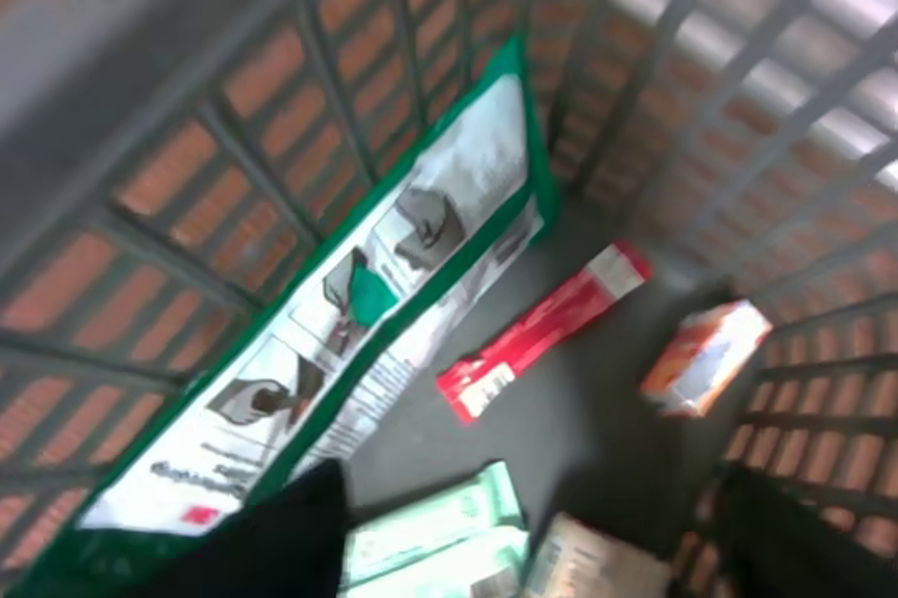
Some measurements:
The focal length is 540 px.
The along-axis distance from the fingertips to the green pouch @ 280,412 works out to 0.112 meters.
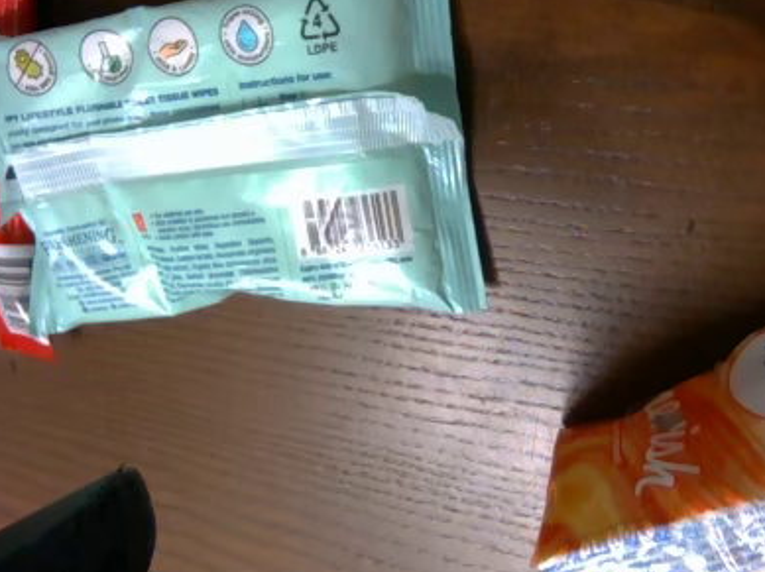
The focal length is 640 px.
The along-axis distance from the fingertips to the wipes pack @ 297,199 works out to 0.076 meters.
